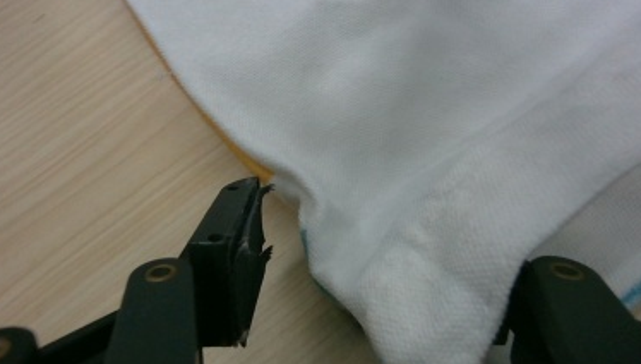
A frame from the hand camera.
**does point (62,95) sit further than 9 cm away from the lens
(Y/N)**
Y

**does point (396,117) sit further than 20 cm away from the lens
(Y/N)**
N

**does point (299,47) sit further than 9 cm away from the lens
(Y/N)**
Y

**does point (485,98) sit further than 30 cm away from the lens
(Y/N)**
N

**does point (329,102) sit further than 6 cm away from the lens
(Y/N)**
Y

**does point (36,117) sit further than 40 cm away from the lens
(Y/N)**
N

